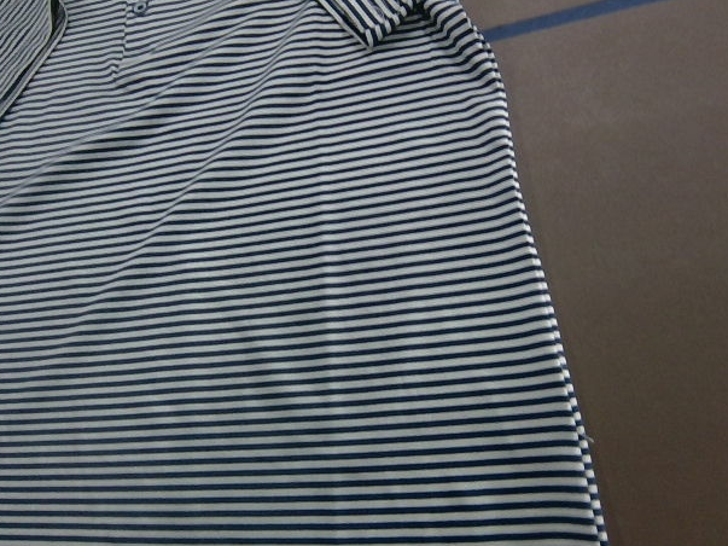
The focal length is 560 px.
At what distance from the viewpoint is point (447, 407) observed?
0.27 meters

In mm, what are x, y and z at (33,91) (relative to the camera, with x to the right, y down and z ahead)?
(-242, -133, 408)

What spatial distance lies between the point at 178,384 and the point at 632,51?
1.015 ft

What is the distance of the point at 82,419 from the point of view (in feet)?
1.04

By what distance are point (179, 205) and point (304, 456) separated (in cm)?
16.8

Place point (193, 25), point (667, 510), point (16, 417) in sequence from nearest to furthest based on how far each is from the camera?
point (667, 510)
point (16, 417)
point (193, 25)

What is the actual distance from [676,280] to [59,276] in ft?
1.15

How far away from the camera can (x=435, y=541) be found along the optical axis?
25.4 centimetres

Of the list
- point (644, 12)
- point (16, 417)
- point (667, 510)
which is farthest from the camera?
point (16, 417)

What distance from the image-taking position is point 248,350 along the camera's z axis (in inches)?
12.03

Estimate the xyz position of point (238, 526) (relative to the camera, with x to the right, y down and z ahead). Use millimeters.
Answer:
(-62, 125, 278)

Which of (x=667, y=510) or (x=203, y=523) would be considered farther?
(x=203, y=523)

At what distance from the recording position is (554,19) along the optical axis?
32.0 centimetres

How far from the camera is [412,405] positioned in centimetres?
27.4

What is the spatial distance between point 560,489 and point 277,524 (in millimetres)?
135

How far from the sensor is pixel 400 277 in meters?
0.30

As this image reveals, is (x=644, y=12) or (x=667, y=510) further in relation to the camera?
(x=644, y=12)

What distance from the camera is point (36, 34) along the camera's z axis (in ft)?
1.39

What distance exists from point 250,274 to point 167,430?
0.10 m

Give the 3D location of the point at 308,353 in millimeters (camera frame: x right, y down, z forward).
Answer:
(-29, 42, 296)

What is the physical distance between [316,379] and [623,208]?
179 millimetres

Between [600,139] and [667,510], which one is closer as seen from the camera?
[667,510]

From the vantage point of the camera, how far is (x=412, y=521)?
0.26 m
